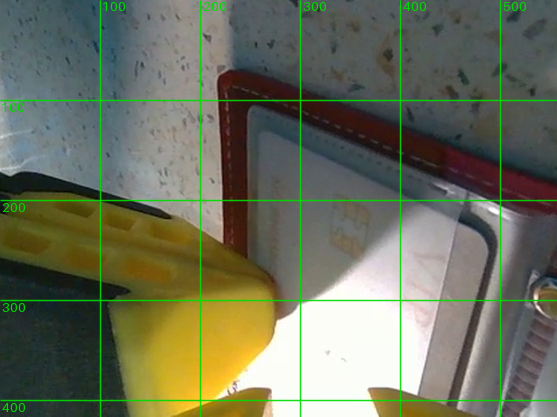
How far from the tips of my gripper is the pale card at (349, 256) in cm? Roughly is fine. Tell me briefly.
About 3 centimeters from the pale card at (349, 256).
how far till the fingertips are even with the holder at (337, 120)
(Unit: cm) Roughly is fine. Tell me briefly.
3 centimeters from the fingertips.
